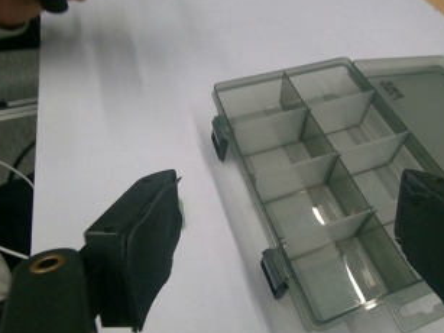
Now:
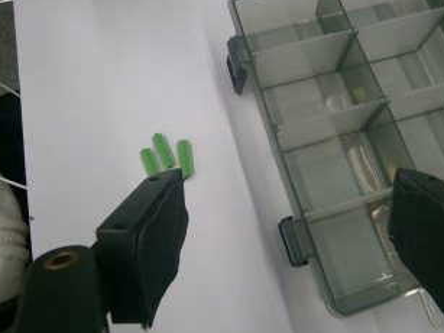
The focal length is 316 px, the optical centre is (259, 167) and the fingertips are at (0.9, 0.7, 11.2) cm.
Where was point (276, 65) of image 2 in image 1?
[252, 136]
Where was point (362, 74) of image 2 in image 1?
[319, 142]
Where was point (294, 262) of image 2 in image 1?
[276, 291]
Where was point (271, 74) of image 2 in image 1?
[248, 144]
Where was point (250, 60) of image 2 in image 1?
[231, 131]
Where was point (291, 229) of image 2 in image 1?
[271, 258]
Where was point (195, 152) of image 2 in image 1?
[186, 209]
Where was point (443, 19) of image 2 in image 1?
[372, 99]
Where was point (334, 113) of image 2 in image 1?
[299, 164]
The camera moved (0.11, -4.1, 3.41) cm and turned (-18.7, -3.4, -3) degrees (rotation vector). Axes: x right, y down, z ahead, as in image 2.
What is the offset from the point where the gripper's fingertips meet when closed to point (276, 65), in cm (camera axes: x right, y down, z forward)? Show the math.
Same point in image 1: (252, 136)
Lens distortion: small
Without the rotation = (252, 136) rotated by (18.7, 3.4, 3) degrees = (276, 24)
Shift in y = 24 - 65 = -41 px
Pixels from centre = 24 - 167 = -143 px
Depth = (focal length × move down - pixels from centre × move ahead) / shift = (316 × (-4.1) - (-143) × 3.41) / (-41) = (-1295.6 - (-487.63)) / (-41) = -807.97 / (-41) = 19.7 cm
Right of the camera = (x - centre x) × depth / focal length = (276 - 259) × 19.7 / 316 = 1.1 cm
Down from the camera = (y - centre y) × depth / focal length = (65 - 167) × 19.7 / 316 = -6.4 cm
Offset = (right, down, depth) - fingertips = (1.1, -6.4, 19.7) - (0.9, 0.7, 11.2) = (0.2, -7.1, 8.5) cm
Is that point where the fingertips would close? no
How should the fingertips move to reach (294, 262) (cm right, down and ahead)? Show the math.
Same point in image 1: (276, 291)
Lens distortion: small
Without the rotation = (276, 291) rotated by (18.7, 3.4, 3) degrees = (290, 183)
Shift in y = 183 - 262 = -79 px
Pixels from centre = 183 - 167 = 16 px
Depth = (focal length × move down - pixels from centre × move ahead) / shift = (316 × (-4.1) - 16 × 3.41) / (-79) = (-1295.6 - 54.56) / (-79) = -1350.16 / (-79) = 17.1 cm
Right of the camera = (x - centre x) × depth / focal length = (294 - 259) × 17.1 / 316 = 1.9 cm
Down from the camera = (y - centre y) × depth / focal length = (262 - 167) × 17.1 / 316 = 5.1 cm
Offset = (right, down, depth) - fingertips = (1.9, 5.1, 17.1) - (0.9, 0.7, 11.2) = (1.0, 4.4, 5.9) cm
Is that point where the fingertips would close? no
